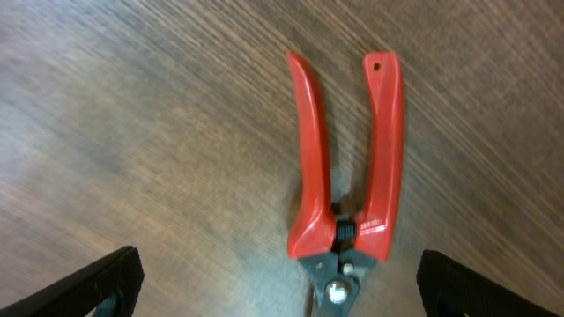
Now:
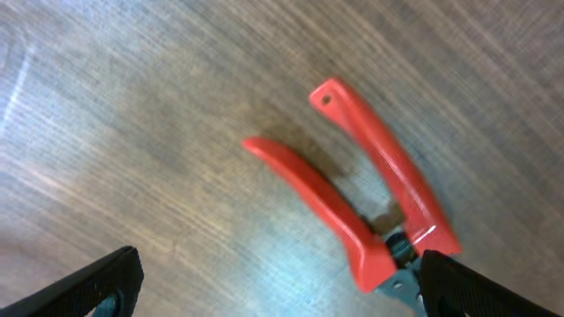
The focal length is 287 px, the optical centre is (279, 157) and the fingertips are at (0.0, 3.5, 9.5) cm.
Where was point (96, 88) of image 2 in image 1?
[34, 94]
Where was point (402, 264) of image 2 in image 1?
[338, 247]
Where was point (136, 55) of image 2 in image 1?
[74, 63]
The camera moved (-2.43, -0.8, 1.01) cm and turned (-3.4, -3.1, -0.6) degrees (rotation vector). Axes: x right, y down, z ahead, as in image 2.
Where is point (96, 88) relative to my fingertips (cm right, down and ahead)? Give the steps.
Same point in image 1: (34, 94)
Lens distortion: small
Without the rotation = (34, 94) rotated by (3.4, 3.1, 0.6) degrees = (57, 77)
Disparity in x = 57 - 96 = -39 px
Pixels from centre = 57 - 279 = -222 px
Depth = (focal length × move right - pixels from centre × move ahead) / disparity = (287 × (-2.43) - (-222) × 1.01) / (-39) = (-697.41 - (-224.22)) / (-39) = -473.19 / (-39) = 12.1 cm
Right of the camera = (x - centre x) × depth / focal length = (96 - 279) × 12.1 / 287 = -7.7 cm
Down from the camera = (y - centre y) × depth / focal length = (88 - 157) × 12.1 / 287 = -2.9 cm
Offset = (right, down, depth) - fingertips = (-7.7, -2.9, 12.1) - (0.0, 3.5, 9.5) = (-7.7, -6.4, 2.6) cm
Would the fingertips close on that exact spot? no
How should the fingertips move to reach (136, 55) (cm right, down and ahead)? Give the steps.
Same point in image 1: (74, 63)
Lens distortion: small
Without the rotation = (74, 63) rotated by (3.4, 3.1, 0.6) degrees = (94, 46)
Disparity in x = 94 - 136 = -42 px
Pixels from centre = 94 - 279 = -185 px
Depth = (focal length × move right - pixels from centre × move ahead) / disparity = (287 × (-2.43) - (-185) × 1.01) / (-42) = (-697.41 - (-186.85)) / (-42) = -510.56 / (-42) = 12.2 cm
Right of the camera = (x - centre x) × depth / focal length = (136 - 279) × 12.2 / 287 = -6.1 cm
Down from the camera = (y - centre y) × depth / focal length = (55 - 157) × 12.2 / 287 = -4.3 cm
Offset = (right, down, depth) - fingertips = (-6.1, -4.3, 12.2) - (0.0, 3.5, 9.5) = (-6.1, -7.8, 2.7) cm
Would the fingertips close on that exact spot? no
